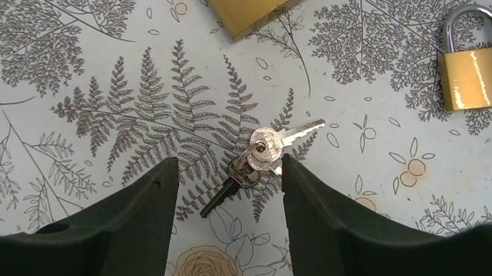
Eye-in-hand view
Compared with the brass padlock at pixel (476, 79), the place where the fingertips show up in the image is lower.
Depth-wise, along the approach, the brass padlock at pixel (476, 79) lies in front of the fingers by 0.050m.
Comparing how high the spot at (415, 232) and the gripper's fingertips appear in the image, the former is lower.
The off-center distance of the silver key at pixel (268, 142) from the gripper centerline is 0.022m right.
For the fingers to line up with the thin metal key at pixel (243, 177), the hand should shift 0.007m right.
